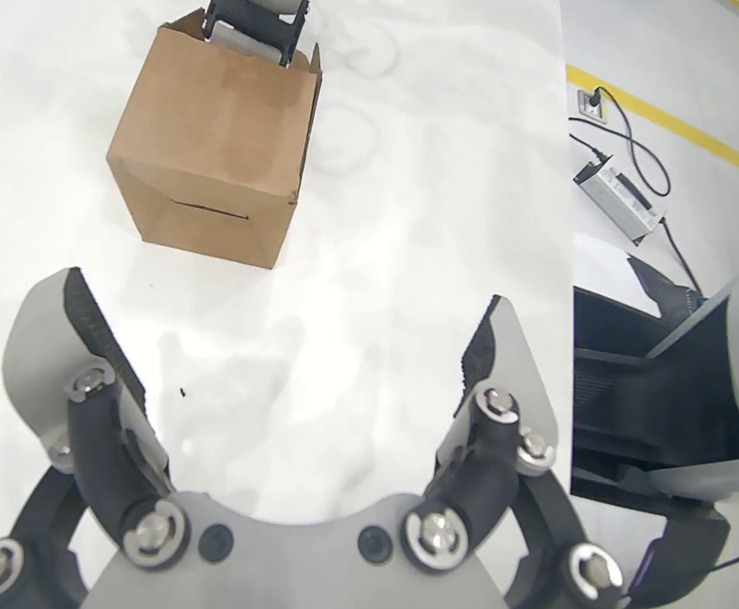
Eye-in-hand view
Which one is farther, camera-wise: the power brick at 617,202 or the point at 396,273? the power brick at 617,202
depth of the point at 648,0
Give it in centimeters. about 202.2 cm
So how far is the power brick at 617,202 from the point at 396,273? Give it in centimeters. about 133.0 cm
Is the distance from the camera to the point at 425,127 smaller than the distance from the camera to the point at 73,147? no
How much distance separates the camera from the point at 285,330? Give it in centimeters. about 21.7 cm
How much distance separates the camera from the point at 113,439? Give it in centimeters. about 6.7 cm
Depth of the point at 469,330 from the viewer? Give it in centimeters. about 26.9 cm
